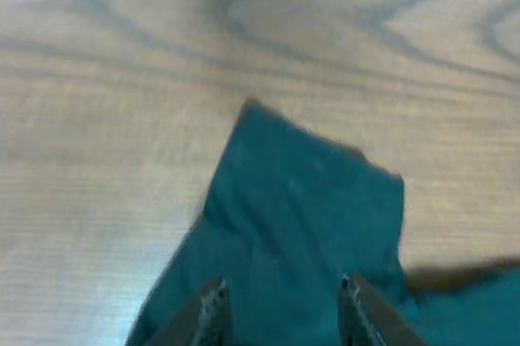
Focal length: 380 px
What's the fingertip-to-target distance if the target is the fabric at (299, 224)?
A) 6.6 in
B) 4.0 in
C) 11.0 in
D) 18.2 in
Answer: A)
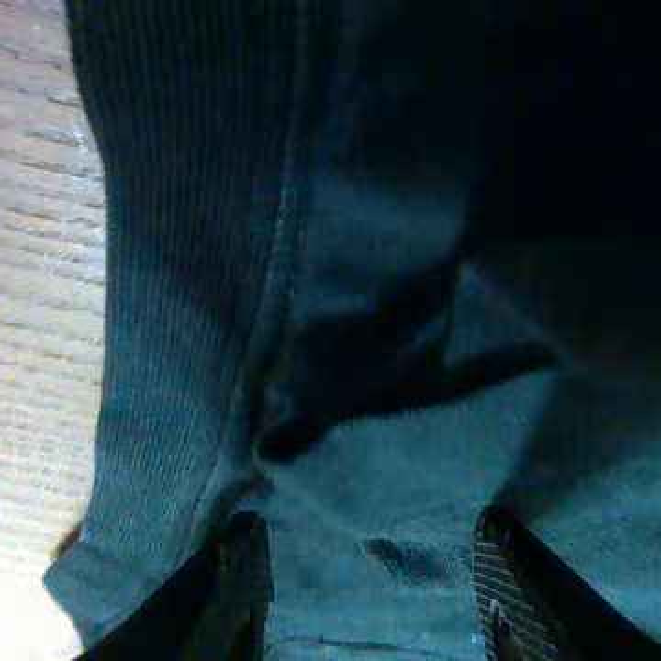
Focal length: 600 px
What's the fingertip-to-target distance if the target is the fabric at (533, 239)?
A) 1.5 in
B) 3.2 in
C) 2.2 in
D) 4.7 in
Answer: C)
